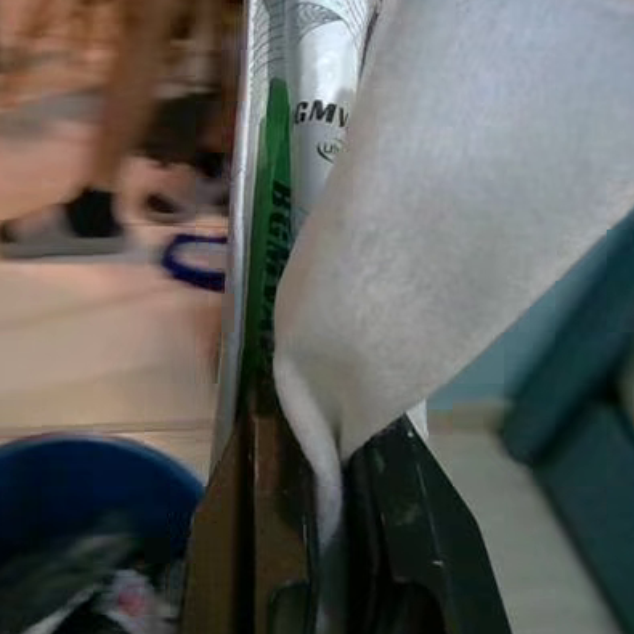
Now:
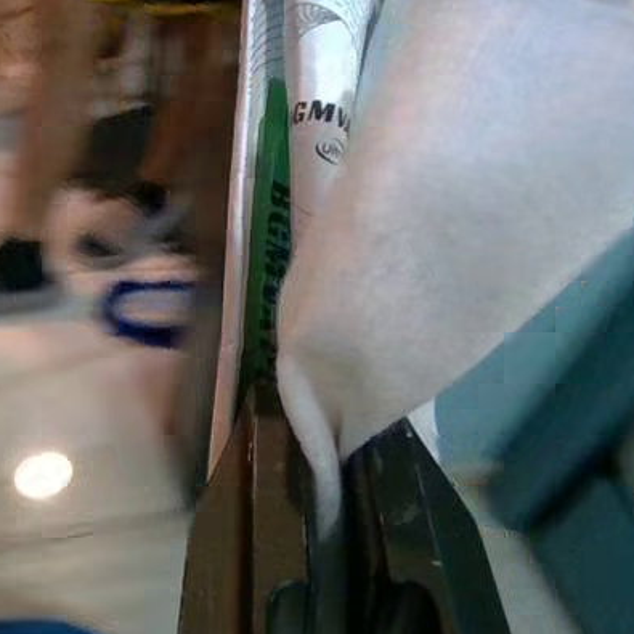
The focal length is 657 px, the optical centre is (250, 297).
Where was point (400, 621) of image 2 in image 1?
on the gripper
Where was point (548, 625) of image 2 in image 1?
[548, 545]
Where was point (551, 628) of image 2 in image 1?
[551, 548]
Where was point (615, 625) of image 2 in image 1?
[608, 541]
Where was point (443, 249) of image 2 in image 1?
moved
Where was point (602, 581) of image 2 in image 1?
[598, 502]
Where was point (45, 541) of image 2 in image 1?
[105, 434]
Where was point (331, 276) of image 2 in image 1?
moved
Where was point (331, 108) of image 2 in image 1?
moved
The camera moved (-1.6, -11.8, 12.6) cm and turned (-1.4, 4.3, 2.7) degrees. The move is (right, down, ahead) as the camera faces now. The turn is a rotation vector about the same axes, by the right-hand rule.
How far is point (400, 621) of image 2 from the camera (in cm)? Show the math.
Match in image 1: it moves with the camera, so can't triangulate
Estimated depth ≈ 6.7 cm
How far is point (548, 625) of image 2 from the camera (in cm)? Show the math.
Match in image 1: (548, 545)
Lens distortion: small
Corrected for the turn = (548, 545) rotated by (1.4, -4.3, -2.7) degrees = (499, 507)
Disparity in y = 507 - 625 = -118 px
Pixels from centre = 507 - 297 = 210 px
Depth = (focal length × move down - pixels from centre × move ahead) / disparity = (657 × (-11.8) - 210 × 12.6) / (-118) = (-7752.6 - 2646) / (-118) = -10398.6 / (-118) = 88.1 cm
